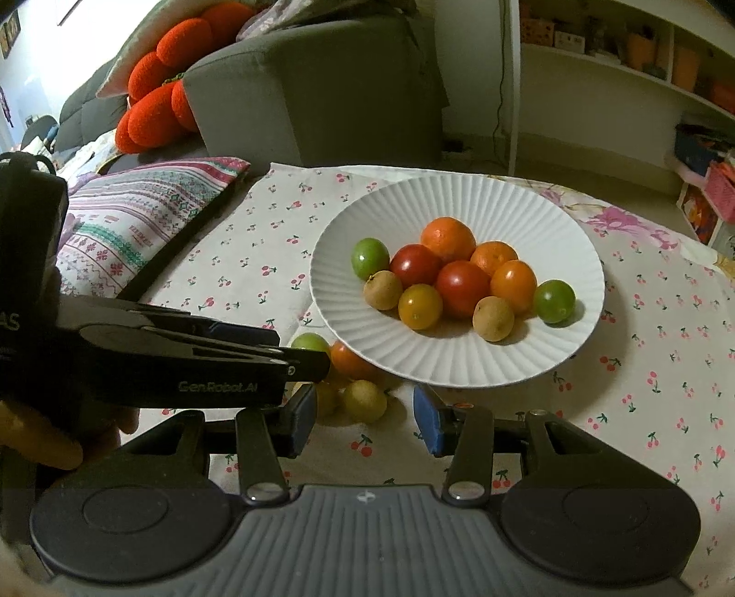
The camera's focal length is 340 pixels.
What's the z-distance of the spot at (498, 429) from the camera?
Maybe 8.5cm.

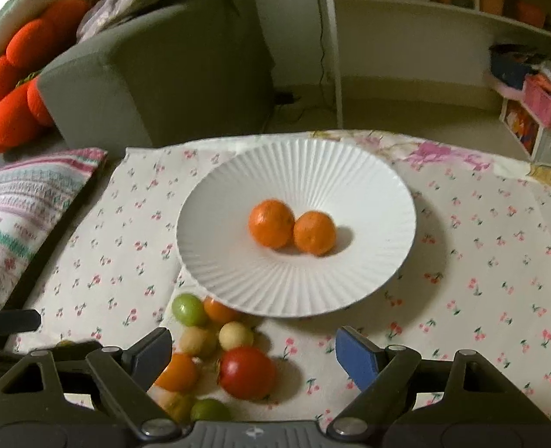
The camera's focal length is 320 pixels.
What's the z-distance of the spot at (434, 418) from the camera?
Maybe 5.3cm.

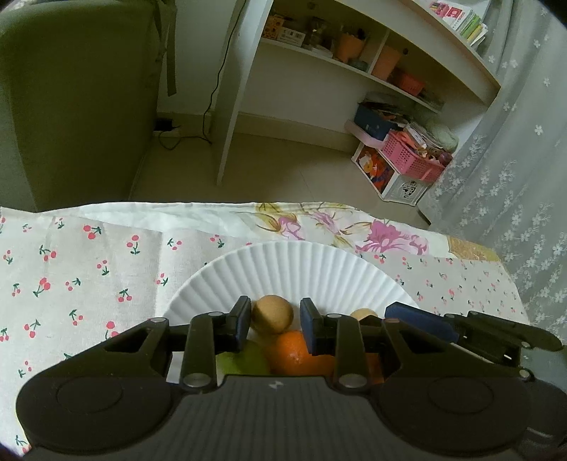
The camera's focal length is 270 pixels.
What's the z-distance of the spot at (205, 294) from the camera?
Maybe 15.6cm.

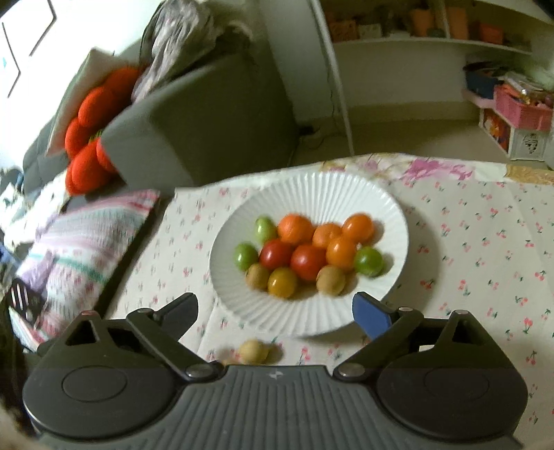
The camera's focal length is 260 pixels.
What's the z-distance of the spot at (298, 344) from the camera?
Maybe 23.2cm.

